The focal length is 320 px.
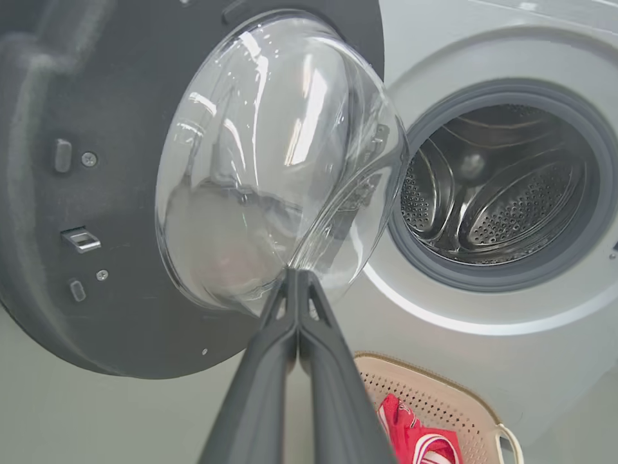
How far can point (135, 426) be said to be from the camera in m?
0.481

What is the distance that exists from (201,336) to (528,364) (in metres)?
0.559

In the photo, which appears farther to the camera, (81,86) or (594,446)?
(594,446)

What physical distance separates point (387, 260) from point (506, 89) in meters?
0.319

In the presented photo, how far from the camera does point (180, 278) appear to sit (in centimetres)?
23.5

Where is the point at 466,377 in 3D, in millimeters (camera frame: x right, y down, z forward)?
(302, 280, 580)

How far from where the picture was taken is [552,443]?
649mm

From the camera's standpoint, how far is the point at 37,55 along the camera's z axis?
13.4cm

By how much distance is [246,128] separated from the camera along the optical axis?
20.2 cm

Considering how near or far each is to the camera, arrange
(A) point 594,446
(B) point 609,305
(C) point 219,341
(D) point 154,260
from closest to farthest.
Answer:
(D) point 154,260 → (C) point 219,341 → (B) point 609,305 → (A) point 594,446

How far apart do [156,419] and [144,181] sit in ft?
1.620

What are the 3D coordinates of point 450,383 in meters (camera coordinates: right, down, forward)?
(0.258, 0.276, 0.549)

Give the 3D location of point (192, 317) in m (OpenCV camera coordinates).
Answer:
(-0.103, 0.076, 0.269)

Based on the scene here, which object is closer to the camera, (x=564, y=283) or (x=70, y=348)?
(x=70, y=348)

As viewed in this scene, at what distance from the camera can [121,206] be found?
0.600 feet

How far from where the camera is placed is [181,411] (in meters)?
0.524

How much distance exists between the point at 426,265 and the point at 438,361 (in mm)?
196

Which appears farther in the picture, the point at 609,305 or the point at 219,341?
the point at 609,305

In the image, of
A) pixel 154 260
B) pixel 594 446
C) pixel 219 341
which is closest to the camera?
pixel 154 260

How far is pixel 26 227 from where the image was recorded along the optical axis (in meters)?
0.147

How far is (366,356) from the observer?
56.1 cm

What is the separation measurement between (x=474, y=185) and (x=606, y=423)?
696 millimetres

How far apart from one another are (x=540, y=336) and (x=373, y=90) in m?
0.501
